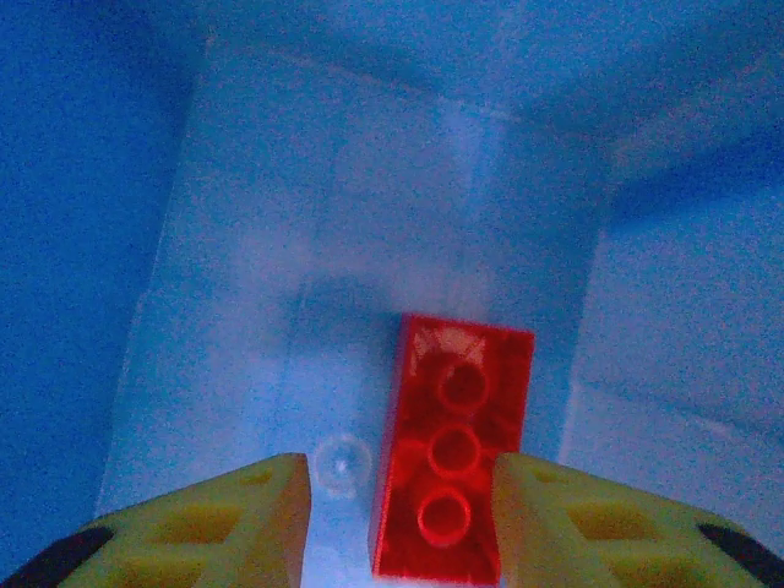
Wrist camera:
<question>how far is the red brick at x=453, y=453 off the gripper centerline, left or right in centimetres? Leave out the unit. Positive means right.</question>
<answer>1.3</answer>
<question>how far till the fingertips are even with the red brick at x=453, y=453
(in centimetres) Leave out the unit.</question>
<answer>2.1</answer>
